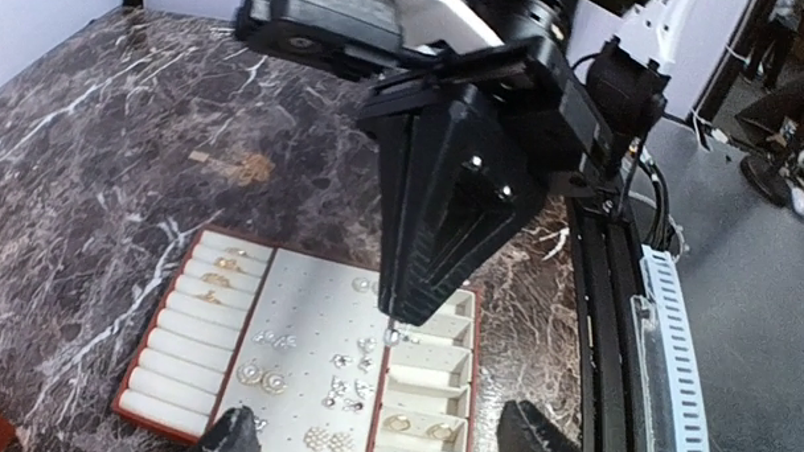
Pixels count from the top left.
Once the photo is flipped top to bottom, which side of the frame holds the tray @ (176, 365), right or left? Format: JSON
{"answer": "left"}
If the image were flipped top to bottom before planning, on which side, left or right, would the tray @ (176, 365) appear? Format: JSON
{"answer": "left"}
